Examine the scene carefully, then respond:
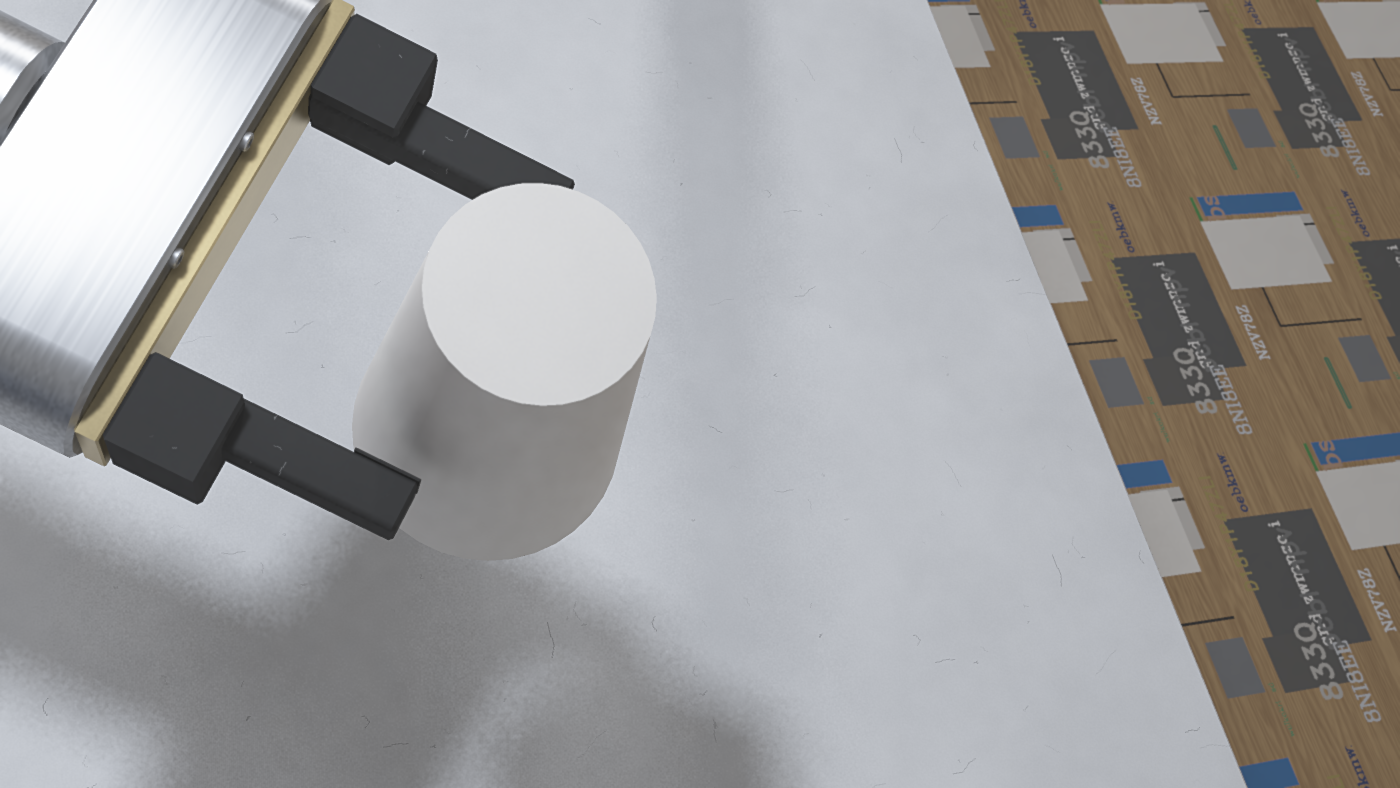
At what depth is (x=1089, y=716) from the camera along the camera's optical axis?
2.352 feet

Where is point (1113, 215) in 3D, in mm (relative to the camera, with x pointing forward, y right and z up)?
(1786, 400, 173)

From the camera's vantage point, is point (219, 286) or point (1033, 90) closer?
point (219, 286)

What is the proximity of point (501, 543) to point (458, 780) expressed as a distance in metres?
0.180

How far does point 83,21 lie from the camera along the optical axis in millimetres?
438

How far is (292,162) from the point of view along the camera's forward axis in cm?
75.1

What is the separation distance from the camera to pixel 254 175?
44.4 cm

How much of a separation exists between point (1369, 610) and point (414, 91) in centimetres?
135.9

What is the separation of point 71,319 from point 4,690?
0.240 m

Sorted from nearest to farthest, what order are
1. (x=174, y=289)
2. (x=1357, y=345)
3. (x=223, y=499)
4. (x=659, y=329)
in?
1. (x=174, y=289)
2. (x=223, y=499)
3. (x=659, y=329)
4. (x=1357, y=345)

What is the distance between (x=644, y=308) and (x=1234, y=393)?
4.579 feet

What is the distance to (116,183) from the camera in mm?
429

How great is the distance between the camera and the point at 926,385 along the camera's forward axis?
0.780 metres

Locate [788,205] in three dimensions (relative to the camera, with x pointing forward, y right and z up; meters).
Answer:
(0.811, 0.039, 0.083)

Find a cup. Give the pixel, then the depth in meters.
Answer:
[511, 371], 0.397 meters

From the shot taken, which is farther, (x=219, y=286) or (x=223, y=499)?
(x=219, y=286)

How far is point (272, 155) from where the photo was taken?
1.482 feet

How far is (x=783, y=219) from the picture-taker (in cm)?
80.6
